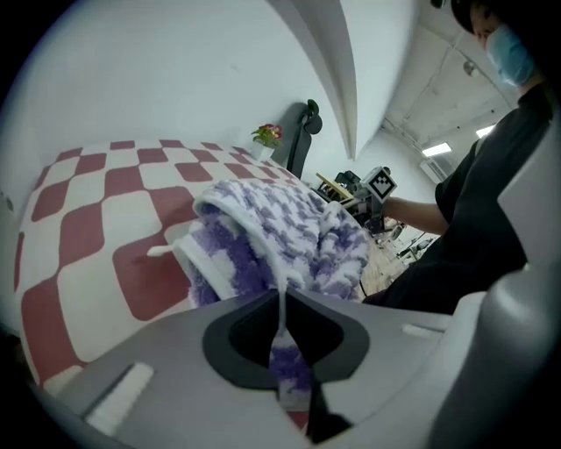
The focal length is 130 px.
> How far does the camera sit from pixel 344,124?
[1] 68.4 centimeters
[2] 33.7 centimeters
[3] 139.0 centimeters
3
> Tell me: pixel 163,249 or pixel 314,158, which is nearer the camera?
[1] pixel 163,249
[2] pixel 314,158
1
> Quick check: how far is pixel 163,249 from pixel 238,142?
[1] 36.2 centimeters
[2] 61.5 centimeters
2
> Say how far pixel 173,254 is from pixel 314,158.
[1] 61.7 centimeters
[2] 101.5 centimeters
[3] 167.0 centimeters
3
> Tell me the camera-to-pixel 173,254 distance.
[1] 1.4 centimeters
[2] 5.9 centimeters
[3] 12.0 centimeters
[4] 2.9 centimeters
3
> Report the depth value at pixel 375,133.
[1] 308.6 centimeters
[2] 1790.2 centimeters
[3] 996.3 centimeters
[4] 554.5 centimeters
1
